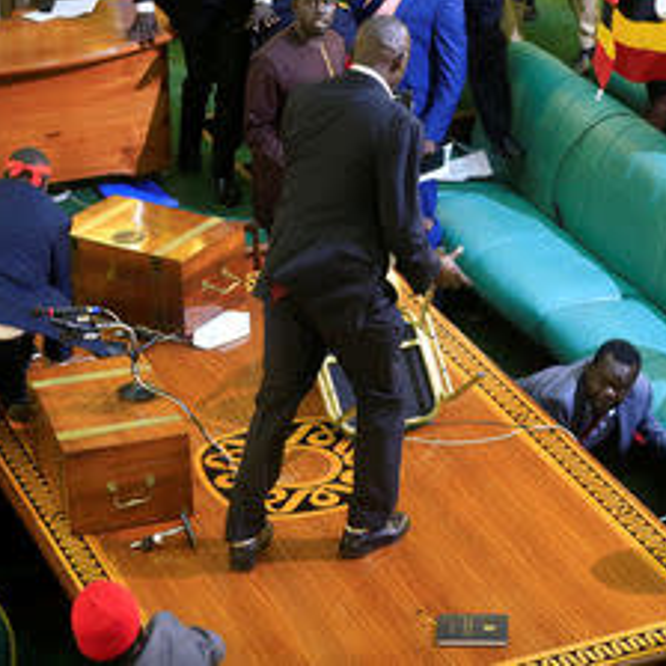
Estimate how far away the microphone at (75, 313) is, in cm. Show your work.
Edge pixels: (34, 312), (106, 312)
Actual size parallel to the image plane ≈ 21.2 cm
Size in the image = 106 - 34 = 72 px
Focal length ≈ 1750 px
Distance from the camera = focal length × actual size / size in the image = 1750 × 21.2 / 72 = 515.3 cm
